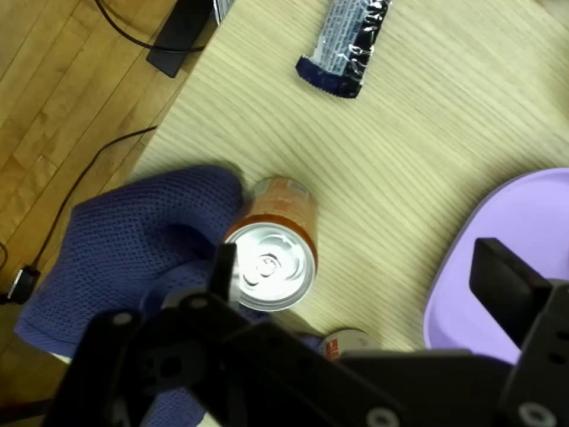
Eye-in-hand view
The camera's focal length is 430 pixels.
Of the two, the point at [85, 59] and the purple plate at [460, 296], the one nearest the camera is the purple plate at [460, 296].
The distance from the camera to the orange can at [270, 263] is 23.8 centimetres.
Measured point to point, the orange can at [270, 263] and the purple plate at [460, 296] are 17.9 centimetres apart.
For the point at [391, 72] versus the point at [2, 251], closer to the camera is the point at [391, 72].
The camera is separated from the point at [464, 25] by 28.9 centimetres.
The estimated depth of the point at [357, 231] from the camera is 33.5 centimetres.
